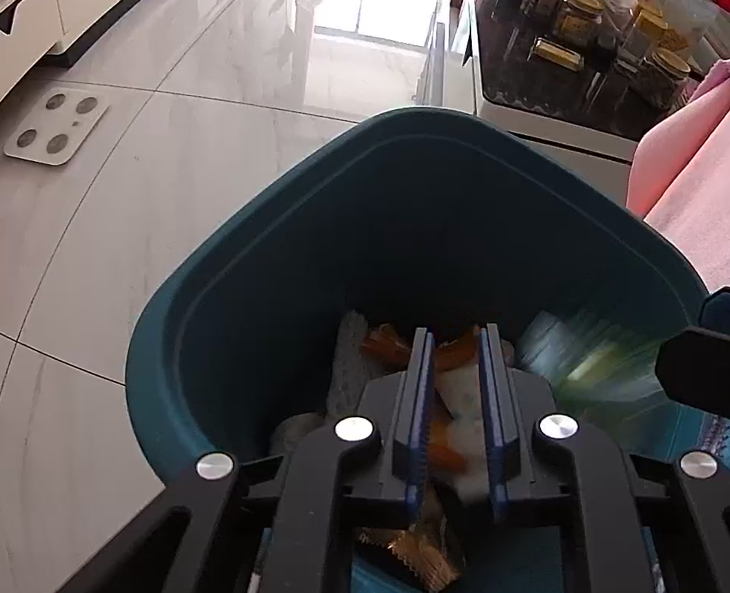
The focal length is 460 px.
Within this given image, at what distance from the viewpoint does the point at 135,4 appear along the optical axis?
51.78 inches

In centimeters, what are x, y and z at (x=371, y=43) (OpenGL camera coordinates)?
(-0.5, 81.8, -131.7)

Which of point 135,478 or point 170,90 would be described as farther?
point 170,90

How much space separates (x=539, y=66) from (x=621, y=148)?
0.235m

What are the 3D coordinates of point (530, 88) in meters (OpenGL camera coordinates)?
(0.258, 0.329, -0.631)

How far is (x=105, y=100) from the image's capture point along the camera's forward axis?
1.040 meters

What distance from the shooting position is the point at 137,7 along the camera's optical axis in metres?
1.299

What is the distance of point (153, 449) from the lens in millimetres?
97

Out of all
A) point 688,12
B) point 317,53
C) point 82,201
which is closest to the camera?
point 688,12

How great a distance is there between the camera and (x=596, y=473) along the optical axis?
0.198 ft

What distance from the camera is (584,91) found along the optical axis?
641 millimetres

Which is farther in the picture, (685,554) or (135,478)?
(135,478)

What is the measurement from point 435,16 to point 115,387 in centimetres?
161.0

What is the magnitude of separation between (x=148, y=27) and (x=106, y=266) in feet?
3.160

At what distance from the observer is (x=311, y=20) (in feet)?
4.461

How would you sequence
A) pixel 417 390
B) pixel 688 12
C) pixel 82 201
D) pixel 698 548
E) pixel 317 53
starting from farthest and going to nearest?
pixel 317 53
pixel 82 201
pixel 688 12
pixel 417 390
pixel 698 548

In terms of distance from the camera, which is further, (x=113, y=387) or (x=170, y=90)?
(x=170, y=90)

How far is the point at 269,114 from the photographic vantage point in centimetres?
108.3

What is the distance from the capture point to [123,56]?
1151mm

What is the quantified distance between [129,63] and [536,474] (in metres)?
1.500

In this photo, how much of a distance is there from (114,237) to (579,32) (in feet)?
3.392

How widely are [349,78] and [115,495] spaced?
1189mm

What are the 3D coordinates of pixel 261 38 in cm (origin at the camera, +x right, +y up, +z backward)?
(-36.7, 79.8, -126.2)
